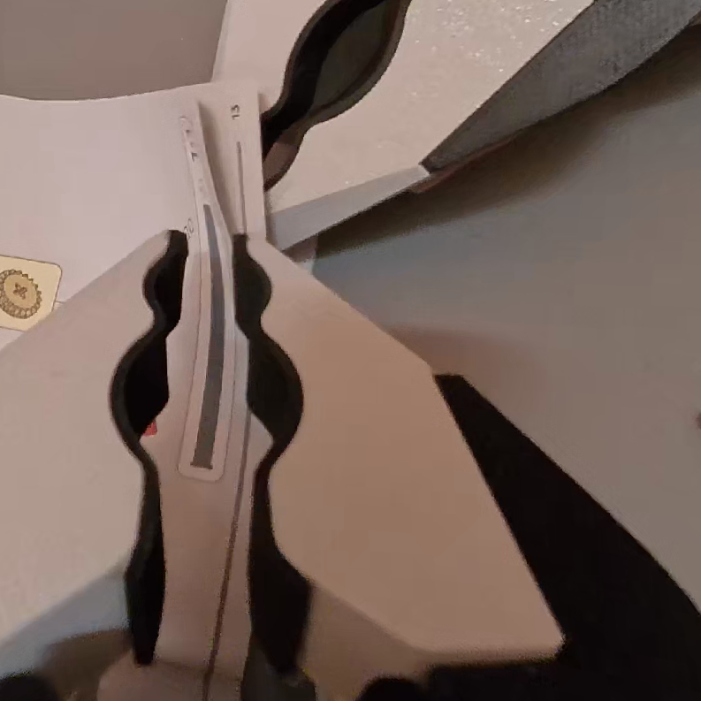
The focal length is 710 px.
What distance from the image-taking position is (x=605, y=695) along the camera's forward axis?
68mm

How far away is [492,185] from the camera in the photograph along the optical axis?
0.682 ft

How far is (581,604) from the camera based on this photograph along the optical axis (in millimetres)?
75

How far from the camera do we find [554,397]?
196 millimetres
